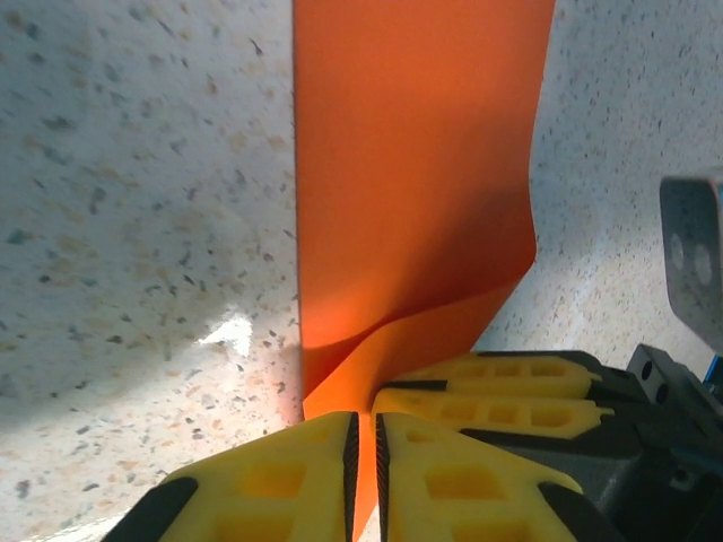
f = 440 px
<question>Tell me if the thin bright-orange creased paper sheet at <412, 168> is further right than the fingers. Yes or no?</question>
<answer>Yes.</answer>
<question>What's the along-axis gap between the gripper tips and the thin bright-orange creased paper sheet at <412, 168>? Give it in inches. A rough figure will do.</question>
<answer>Still 2in.</answer>
